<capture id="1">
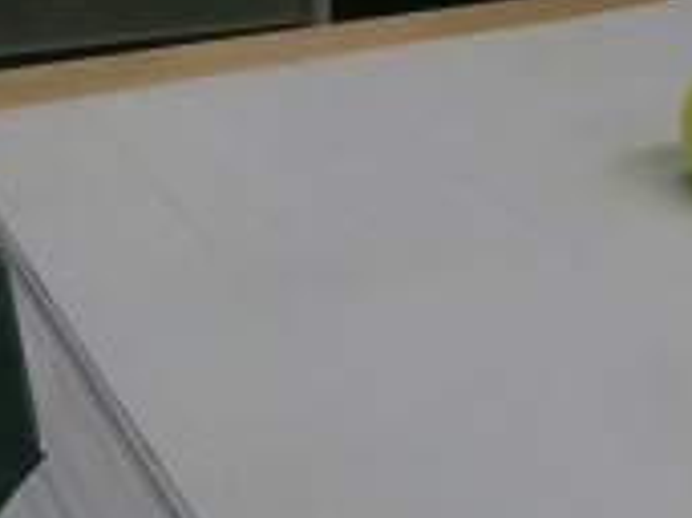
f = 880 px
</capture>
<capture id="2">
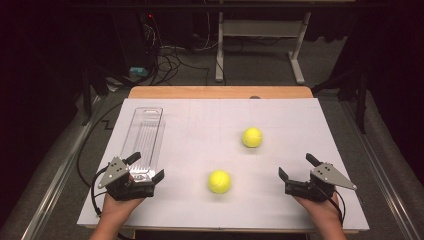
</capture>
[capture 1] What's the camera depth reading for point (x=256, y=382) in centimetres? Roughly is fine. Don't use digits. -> Twenty-seven centimetres.
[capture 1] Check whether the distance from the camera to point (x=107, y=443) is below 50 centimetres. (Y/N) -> Y.
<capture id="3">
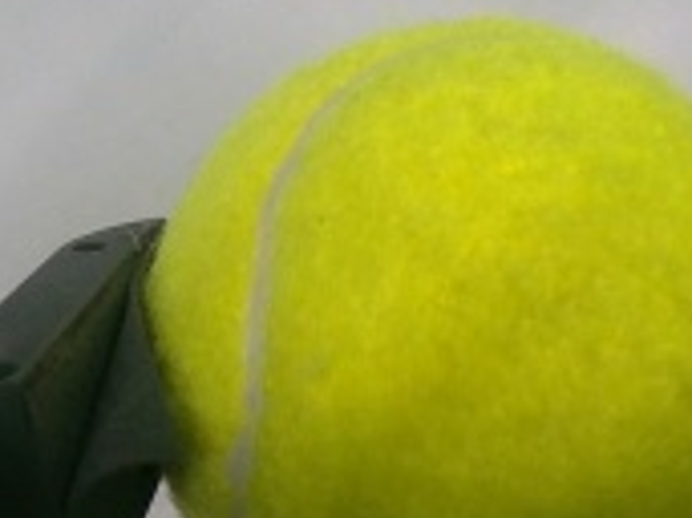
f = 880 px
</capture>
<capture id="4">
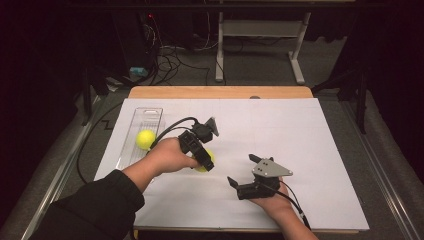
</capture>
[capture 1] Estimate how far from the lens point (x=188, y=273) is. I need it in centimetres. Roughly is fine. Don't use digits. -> Thirty-two centimetres.
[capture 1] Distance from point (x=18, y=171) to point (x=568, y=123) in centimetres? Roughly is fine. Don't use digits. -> Twenty-six centimetres.
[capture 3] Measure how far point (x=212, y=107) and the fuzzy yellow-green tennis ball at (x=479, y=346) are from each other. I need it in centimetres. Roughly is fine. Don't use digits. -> Thirteen centimetres.
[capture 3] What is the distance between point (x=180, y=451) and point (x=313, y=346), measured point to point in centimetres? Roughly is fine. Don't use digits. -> Two centimetres.
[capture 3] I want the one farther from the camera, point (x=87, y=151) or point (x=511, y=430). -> Point (x=87, y=151).
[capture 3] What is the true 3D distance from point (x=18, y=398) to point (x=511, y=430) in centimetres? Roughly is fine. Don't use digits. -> Four centimetres.
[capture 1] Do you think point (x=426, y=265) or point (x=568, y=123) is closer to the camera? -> Point (x=426, y=265).
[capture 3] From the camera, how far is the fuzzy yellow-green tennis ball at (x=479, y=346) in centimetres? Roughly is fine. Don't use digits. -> Seven centimetres.
